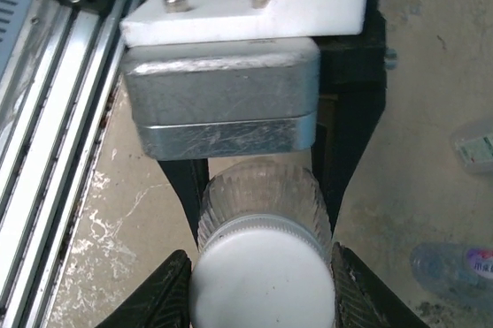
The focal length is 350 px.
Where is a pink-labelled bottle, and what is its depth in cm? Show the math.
Pixel: (478, 270)
Edge pixels: (473, 306), (479, 246)
Size in pixels = √((479 - 473)² + (306 - 246)²) = 60 px
Real size ≈ 5.4 cm
Depth = focal length × real size / size in pixels = 350 × 5.4 / 60 = 31.5 cm
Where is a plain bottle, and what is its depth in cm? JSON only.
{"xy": [257, 188], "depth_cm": 14.0}
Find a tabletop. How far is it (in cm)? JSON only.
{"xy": [434, 26], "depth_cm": 45.2}
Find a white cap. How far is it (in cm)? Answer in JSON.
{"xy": [261, 293], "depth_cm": 8.8}
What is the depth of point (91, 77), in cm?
37.1
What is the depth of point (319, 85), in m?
0.081
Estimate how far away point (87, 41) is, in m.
0.376
